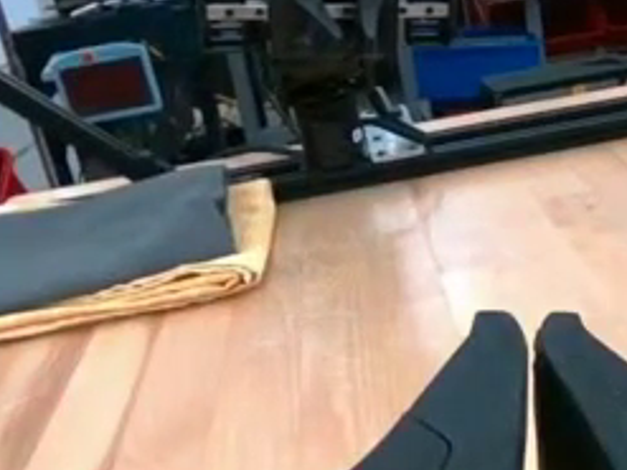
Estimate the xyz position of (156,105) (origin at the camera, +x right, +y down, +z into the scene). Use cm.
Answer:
(-51.1, -43.6, 286.2)

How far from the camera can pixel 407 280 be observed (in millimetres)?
570

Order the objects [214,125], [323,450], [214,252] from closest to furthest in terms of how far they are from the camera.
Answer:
[323,450]
[214,252]
[214,125]

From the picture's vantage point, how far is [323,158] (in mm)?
757

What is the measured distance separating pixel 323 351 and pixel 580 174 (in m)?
0.318

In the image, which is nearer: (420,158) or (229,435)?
(229,435)

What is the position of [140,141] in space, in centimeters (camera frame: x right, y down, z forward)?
(-57.8, -32.7, 296.2)

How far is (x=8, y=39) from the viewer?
7.482 feet

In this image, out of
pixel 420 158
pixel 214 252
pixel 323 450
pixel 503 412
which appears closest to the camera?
pixel 503 412

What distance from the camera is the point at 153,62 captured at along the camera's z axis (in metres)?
2.806

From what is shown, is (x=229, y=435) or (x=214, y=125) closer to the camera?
(x=229, y=435)

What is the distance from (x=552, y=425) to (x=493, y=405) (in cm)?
1.9

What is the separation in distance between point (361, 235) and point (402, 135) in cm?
16.4

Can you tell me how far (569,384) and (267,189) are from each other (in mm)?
668

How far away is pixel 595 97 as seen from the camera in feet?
2.911

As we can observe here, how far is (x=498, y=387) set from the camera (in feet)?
0.257

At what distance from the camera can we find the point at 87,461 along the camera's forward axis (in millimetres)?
454

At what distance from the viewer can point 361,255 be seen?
0.625m

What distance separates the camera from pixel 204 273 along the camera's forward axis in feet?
2.008

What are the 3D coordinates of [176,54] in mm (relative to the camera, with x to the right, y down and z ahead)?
(-443, -603, 2834)

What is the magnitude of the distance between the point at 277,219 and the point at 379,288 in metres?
0.199

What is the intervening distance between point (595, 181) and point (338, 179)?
23.2cm
